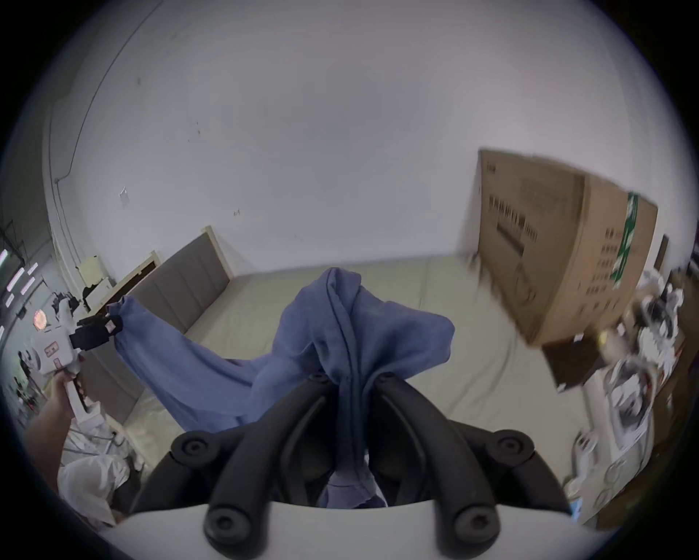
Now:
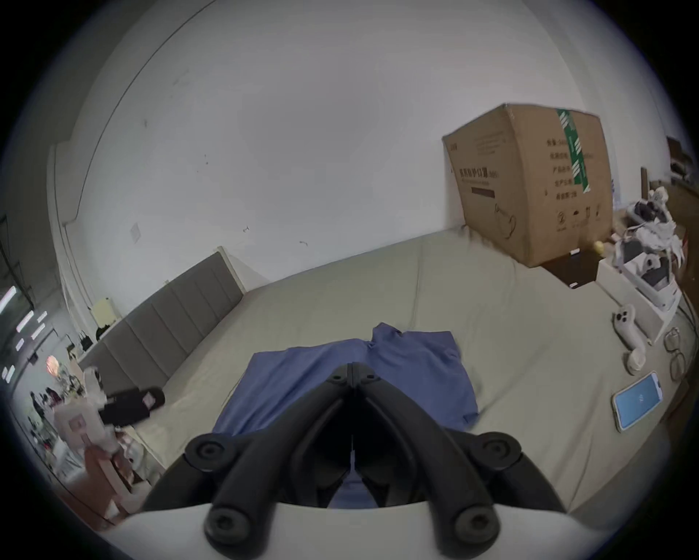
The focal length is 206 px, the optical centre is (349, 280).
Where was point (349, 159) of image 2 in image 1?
[365, 154]
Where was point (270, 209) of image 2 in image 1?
[266, 195]
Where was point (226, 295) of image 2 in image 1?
[212, 281]
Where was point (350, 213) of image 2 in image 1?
[355, 216]
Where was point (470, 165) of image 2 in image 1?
[506, 201]
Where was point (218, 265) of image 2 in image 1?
[205, 249]
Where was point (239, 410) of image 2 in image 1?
hidden
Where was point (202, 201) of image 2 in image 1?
[192, 174]
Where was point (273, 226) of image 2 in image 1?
[267, 215]
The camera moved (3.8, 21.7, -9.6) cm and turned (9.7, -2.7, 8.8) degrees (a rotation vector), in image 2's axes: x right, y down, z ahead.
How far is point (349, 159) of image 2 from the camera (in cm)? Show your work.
Match in image 1: (365, 154)
Lens distortion: too large to triangulate
Estimated depth ≈ 96.0 cm
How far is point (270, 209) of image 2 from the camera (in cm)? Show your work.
Match in image 1: (266, 195)
Lens distortion: too large to triangulate
Estimated depth ≈ 112.4 cm
